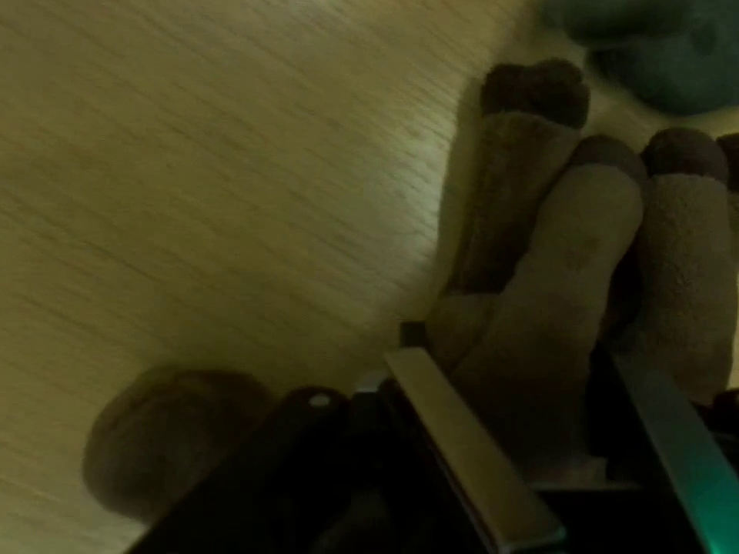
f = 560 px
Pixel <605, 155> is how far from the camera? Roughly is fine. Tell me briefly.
Depth: 153 millimeters.

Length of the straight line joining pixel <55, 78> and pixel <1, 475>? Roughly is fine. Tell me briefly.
Looks like 108 millimeters.

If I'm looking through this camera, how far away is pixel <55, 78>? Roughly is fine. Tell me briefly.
About 152 millimeters.

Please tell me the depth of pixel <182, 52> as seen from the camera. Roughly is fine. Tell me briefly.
It's roughly 158 millimeters from the lens.

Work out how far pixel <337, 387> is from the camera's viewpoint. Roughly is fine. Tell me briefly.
Estimated at 173 millimeters.

